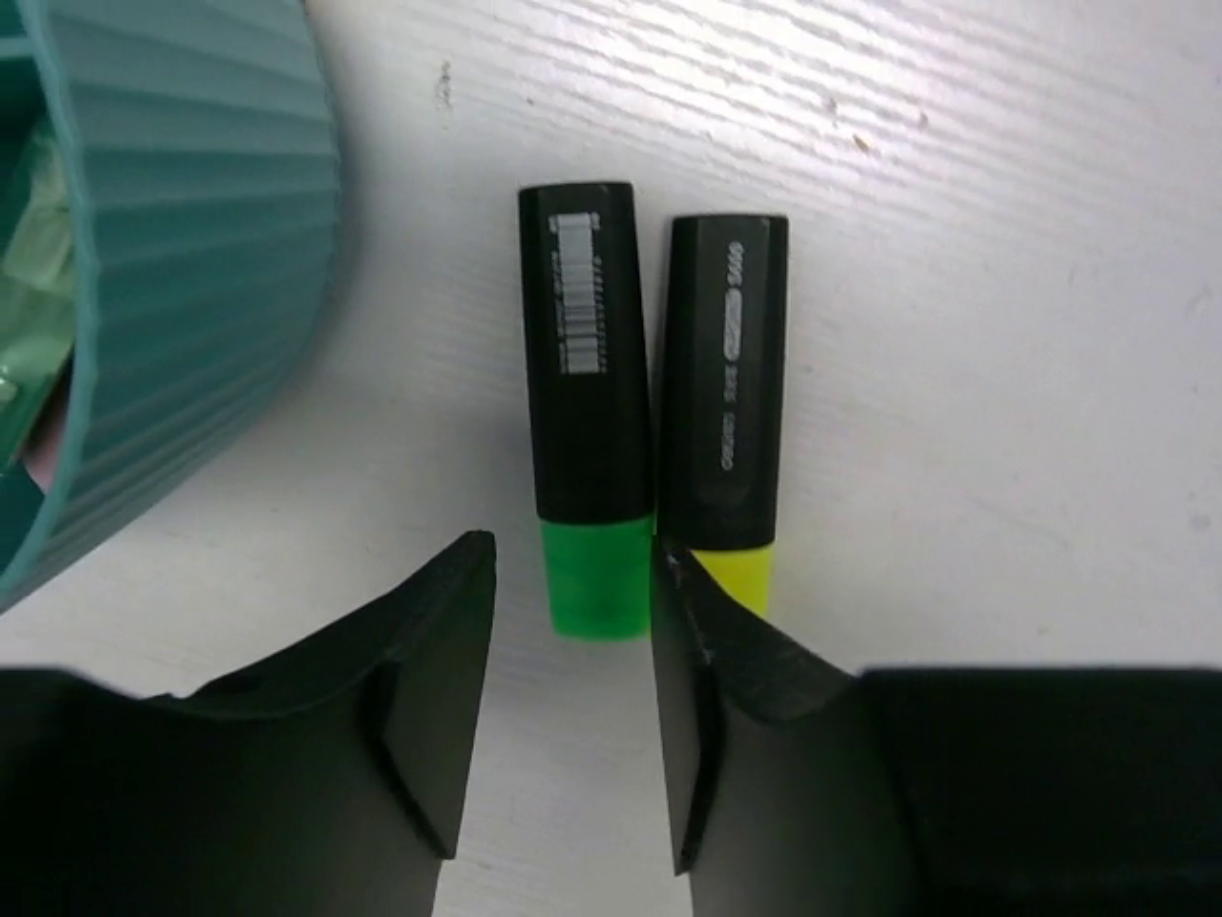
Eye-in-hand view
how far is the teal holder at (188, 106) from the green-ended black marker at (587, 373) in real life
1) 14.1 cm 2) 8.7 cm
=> 2) 8.7 cm
